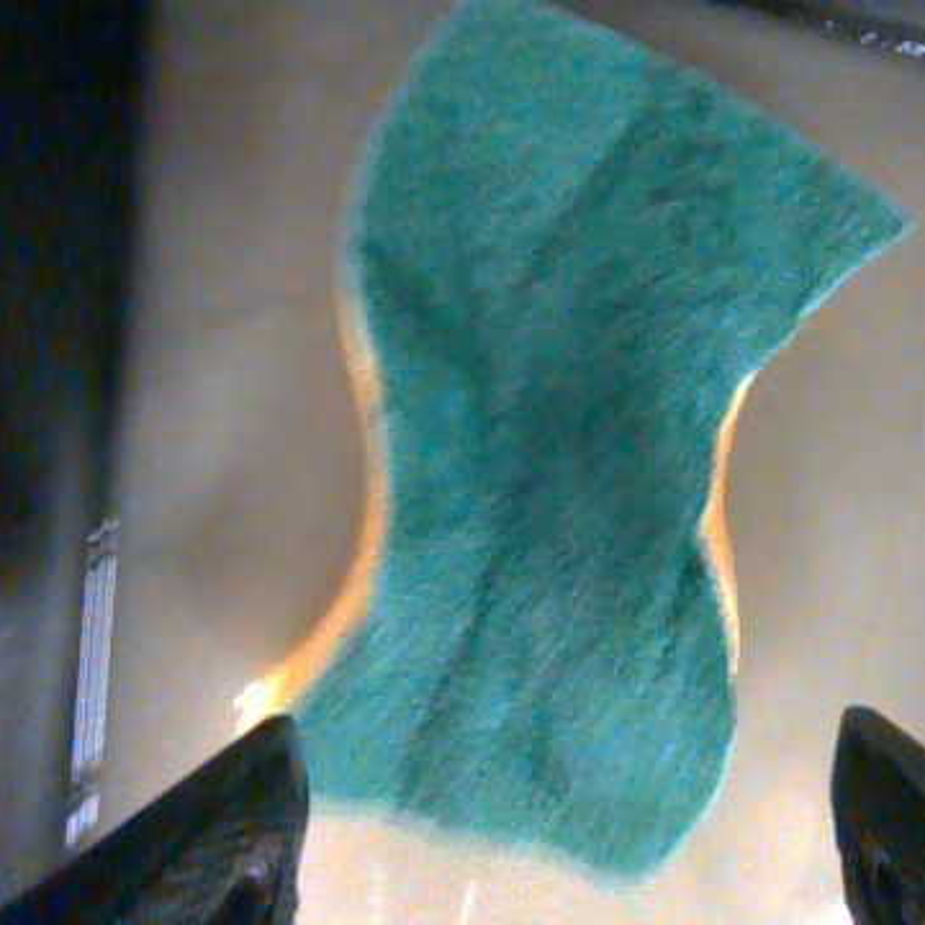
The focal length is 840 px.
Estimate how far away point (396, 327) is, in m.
0.112
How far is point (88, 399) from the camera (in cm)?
13.2
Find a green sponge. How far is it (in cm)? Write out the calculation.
Location: (605, 235)
Endpoints: (427, 820), (675, 66)
Span in the image = √((675 − 427)² + (820 − 66)²) = 794 px
Actual span ≈ 11.3 cm
Distance from the camera = focal length × actual span ÷ span in the image = 840 × 11.3 ÷ 794 = 12.0 cm
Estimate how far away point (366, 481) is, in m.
0.143
